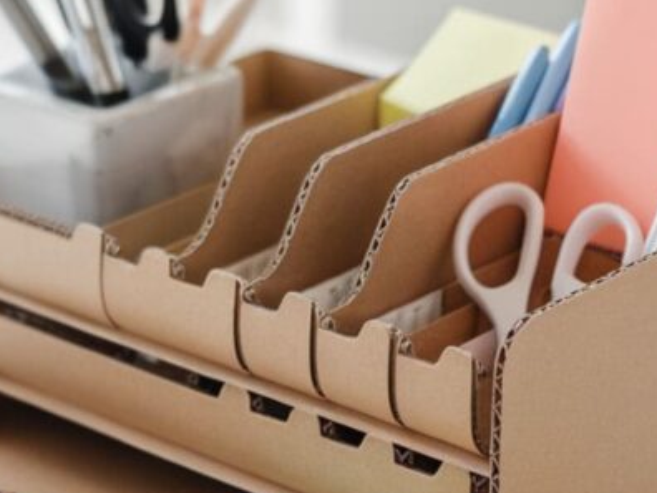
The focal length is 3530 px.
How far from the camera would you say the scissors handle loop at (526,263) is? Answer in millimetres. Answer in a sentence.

The scissors handle loop at (526,263) has a depth from the camera of 1305 mm.

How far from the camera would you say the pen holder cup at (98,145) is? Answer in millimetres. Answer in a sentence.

The pen holder cup at (98,145) has a depth from the camera of 1365 mm.

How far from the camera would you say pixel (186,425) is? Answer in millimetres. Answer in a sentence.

Pixel (186,425) has a depth from the camera of 1306 mm.

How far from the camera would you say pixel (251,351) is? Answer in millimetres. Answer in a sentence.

Pixel (251,351) has a depth from the camera of 1267 mm.

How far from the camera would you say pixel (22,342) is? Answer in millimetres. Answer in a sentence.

Pixel (22,342) has a depth from the camera of 1360 mm.

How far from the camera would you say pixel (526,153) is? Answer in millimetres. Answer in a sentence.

Pixel (526,153) has a depth from the camera of 1331 mm.

